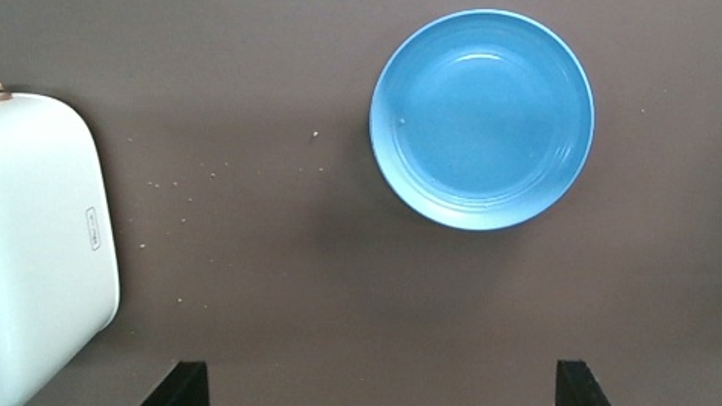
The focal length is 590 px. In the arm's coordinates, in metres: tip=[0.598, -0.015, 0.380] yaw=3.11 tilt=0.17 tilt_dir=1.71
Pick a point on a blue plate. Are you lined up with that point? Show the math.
Blue plate: at (482, 114)
Going straight down, the gripper lands at: (397, 115)
Offset right in the picture: about 0.077 m
Offset up in the picture: about -0.003 m
Picture right, in the arm's axes = (cos(yaw), sin(yaw)) = (cos(3.11), sin(3.11)) = (-1.000, 0.032)
Picture up, in the arm's axes = (-sin(yaw), cos(yaw)) = (-0.032, -1.000)
Move = offset right * picture right + offset up * picture up = 0.077 * (-1.000, 0.032) + (-0.003) * (-0.032, -1.000) = (-0.077, 0.005) m
New position = tip + move = (0.598, -0.015) + (-0.077, 0.005) = (0.521, -0.010) m
Length of the move = sqrt((-0.077)^2 + 0.005^2) = 0.077 m
Lined up (within 0.02 m)? 0.077 >= 0.02, so no
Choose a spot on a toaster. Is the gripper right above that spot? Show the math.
Toaster: at (19, 212)
Going straight down, the gripper lands at: (397, 115)
Offset right in the picture: about -0.268 m
Offset up in the picture: about -0.038 m
Picture right, in the arm's axes = (cos(yaw), sin(yaw)) = (cos(3.11), sin(3.11)) = (-1.000, 0.032)
Picture up, in the arm's axes = (-sin(yaw), cos(yaw)) = (-0.032, -1.000)
Move = offset right * picture right + offset up * picture up = -0.268 * (-1.000, 0.032) + (-0.038) * (-0.032, -1.000) = (0.269, 0.029) m
New position = tip + move = (0.598, -0.015) + (0.269, 0.029) = (0.867, 0.014) m
Length of the move = sqrt(0.269^2 + 0.029^2) = 0.271 m
Lined up (within 0.02 m)? 0.271 >= 0.02, so no
